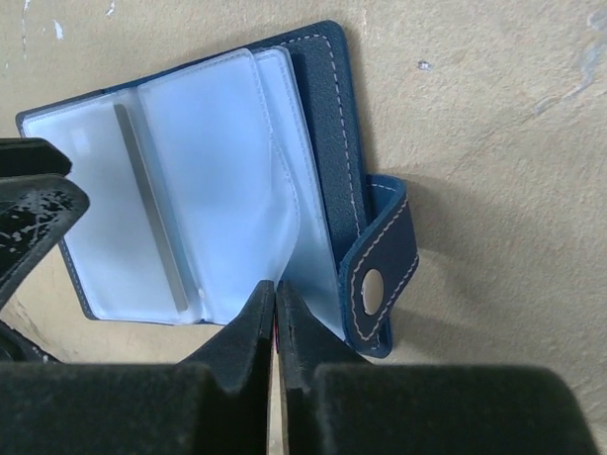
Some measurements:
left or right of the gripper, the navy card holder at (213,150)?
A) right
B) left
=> B
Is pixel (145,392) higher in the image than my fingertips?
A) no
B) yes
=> A
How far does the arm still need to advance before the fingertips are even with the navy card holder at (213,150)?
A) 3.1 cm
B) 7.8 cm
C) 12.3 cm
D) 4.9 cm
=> A
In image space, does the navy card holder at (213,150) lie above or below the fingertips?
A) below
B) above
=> B
